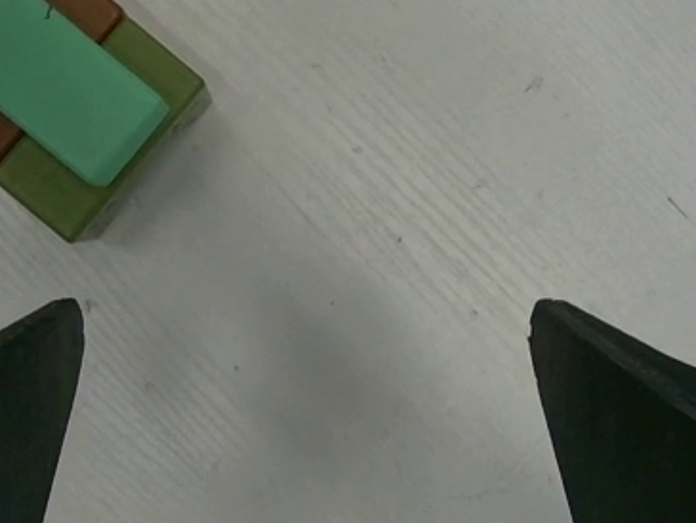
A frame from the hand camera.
**Question:** If this photo were rotated 90 degrees counterclockwise, would the green block at (46, 75) end up nearer the bottom or top?
**Answer:** bottom

**Question:** To set a sponge in the same half of the image as the green block at (46, 75), should the robot put it in the right or left half?
**Answer:** left

